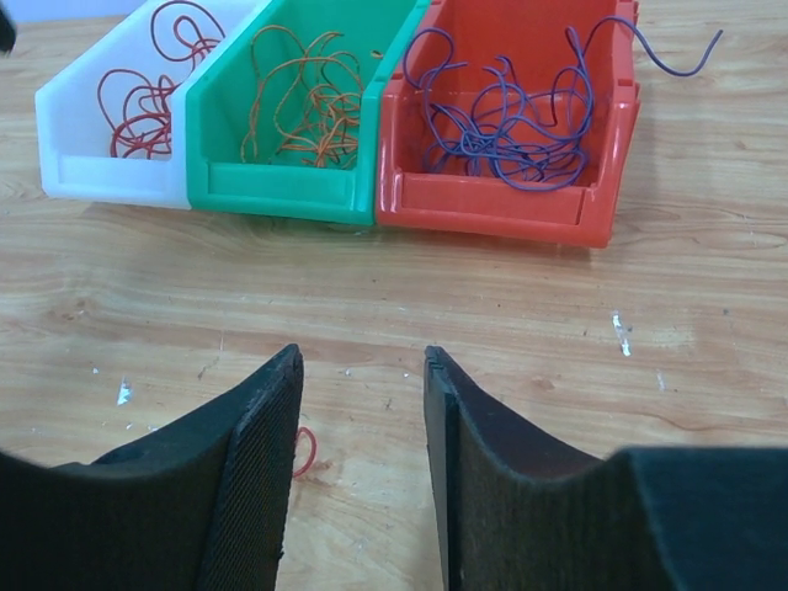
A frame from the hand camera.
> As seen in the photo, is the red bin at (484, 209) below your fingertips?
No.
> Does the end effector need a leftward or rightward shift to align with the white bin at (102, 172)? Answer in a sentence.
With respect to the fingers, the white bin at (102, 172) is located on the left.
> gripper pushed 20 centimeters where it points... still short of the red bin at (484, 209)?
no
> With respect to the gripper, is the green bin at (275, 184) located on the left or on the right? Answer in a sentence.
Relative to the end effector, the green bin at (275, 184) falls on the left.
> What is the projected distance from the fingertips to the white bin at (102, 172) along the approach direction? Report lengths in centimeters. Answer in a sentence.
For the fingertips to be even with the white bin at (102, 172), the arm must advance 20.0 centimeters.
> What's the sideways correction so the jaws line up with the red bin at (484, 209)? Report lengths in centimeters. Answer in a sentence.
I need to move sideways to line up with the red bin at (484, 209), and the move is 5.6 centimeters right.
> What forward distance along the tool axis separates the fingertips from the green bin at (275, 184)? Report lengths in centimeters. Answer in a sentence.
The forward offset of the green bin at (275, 184) from the gripper's fingertips along the tool axis is 16.2 centimeters.
